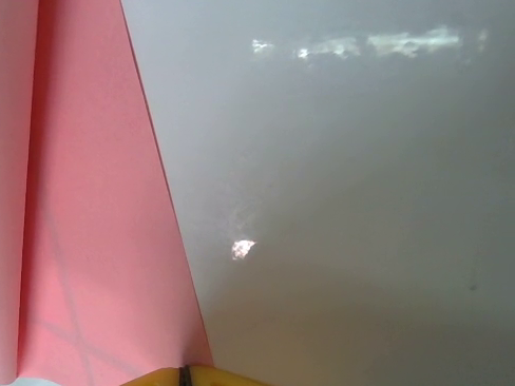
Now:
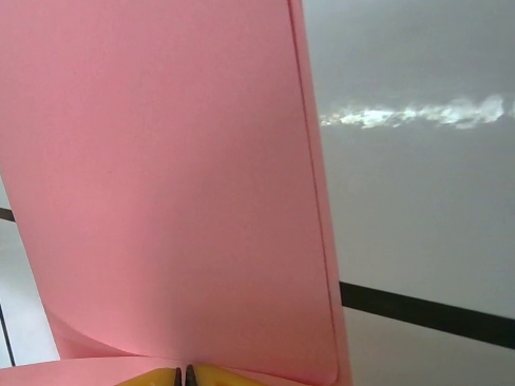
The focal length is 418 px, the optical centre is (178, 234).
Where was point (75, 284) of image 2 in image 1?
out of view
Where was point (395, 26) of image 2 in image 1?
out of view
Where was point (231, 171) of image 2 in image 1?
out of view
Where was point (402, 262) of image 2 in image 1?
out of view
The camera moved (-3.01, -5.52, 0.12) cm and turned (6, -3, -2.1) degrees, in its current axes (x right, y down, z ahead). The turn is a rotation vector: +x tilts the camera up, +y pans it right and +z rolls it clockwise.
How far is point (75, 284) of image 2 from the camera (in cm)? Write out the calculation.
Match in image 1: out of view, so can't triangulate
Estimated depth ≈ 11.7 cm
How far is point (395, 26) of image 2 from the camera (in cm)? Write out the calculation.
Match in image 1: out of view, so can't triangulate
Estimated depth ≈ 4.8 cm
